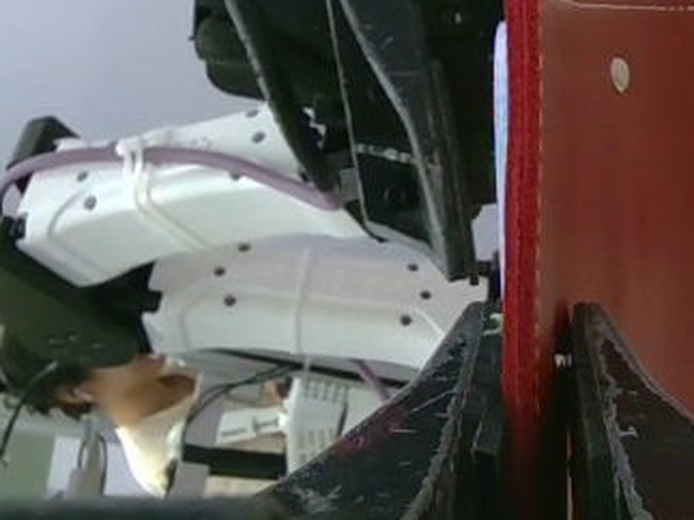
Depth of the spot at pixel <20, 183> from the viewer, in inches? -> approx. 20.9 inches
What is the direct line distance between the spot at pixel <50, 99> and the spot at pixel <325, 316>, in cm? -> approx. 40.5 centimeters
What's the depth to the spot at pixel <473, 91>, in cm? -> approx. 26.7 centimeters
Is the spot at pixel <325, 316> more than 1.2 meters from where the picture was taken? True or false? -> false
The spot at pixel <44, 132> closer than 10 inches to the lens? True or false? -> false
